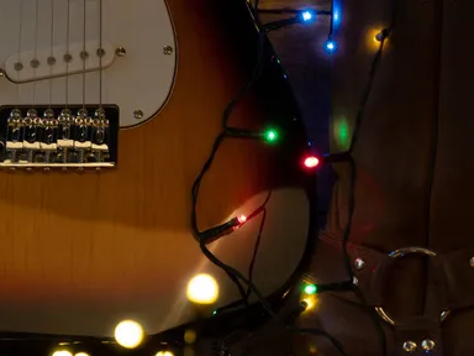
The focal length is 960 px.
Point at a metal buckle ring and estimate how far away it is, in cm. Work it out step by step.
Location: (399, 256)
Edge pixels: (395, 325), (416, 247)
Size in the image = sqrt((416 - 395)^2 + (325 - 247)^2) = 81 px
Real size: about 4.8 cm
Distance from the camera = focal length * real size / size in the image = 960 * 4.8 / 81 = 56.9 cm
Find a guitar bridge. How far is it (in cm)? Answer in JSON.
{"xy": [53, 137], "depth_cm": 59.9}
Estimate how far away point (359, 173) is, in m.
0.587
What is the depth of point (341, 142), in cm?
60.4
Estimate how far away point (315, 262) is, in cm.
60.0
